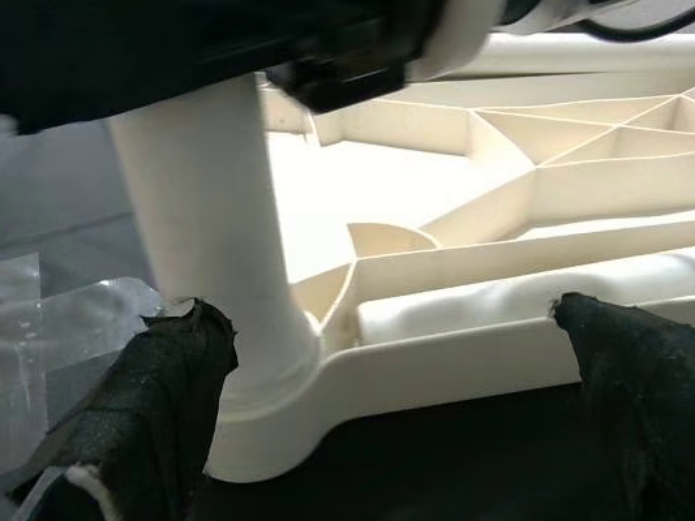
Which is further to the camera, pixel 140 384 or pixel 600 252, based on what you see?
pixel 600 252

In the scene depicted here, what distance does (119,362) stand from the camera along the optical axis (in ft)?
0.247

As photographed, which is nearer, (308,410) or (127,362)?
(127,362)

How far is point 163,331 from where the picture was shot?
0.084m

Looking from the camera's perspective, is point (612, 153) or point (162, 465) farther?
point (612, 153)

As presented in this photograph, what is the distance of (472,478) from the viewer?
0.547 feet

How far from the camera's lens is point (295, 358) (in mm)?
162

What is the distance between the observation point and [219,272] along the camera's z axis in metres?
0.137

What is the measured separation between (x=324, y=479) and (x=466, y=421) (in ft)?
0.175

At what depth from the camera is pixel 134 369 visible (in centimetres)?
7.3

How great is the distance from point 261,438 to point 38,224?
0.229 metres

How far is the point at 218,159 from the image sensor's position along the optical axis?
12.1 cm

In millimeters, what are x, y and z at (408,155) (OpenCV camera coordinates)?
(40, -69, 350)

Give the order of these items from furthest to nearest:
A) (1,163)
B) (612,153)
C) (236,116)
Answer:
(1,163)
(612,153)
(236,116)

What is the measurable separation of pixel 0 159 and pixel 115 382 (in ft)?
1.359

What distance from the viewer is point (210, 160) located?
12.1 centimetres

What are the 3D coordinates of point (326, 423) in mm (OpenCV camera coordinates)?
(-7, 56, 180)

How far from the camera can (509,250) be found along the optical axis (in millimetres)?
209

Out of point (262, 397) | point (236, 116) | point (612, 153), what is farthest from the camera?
point (612, 153)

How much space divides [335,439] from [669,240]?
17.0 centimetres

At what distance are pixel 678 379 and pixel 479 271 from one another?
14.6 cm

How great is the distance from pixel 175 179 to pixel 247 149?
0.058 feet

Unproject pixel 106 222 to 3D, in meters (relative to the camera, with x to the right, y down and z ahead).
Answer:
(-0.142, -0.022, 0.315)
